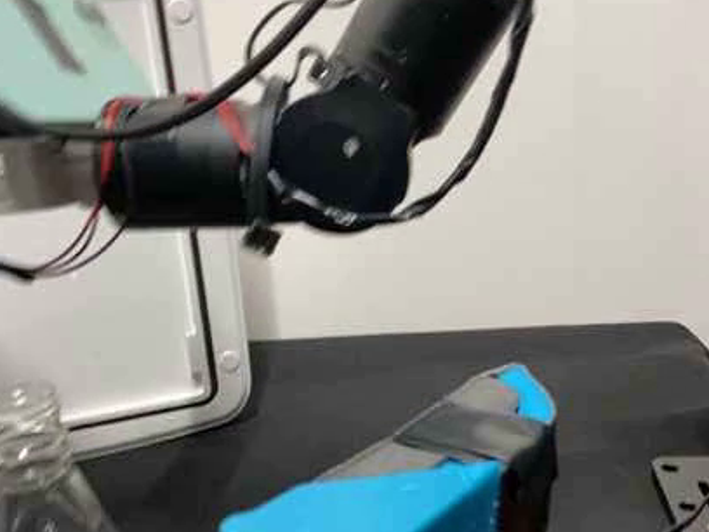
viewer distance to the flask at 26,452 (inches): 14
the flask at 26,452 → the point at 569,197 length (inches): 21
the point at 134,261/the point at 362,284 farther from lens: point at 362,284
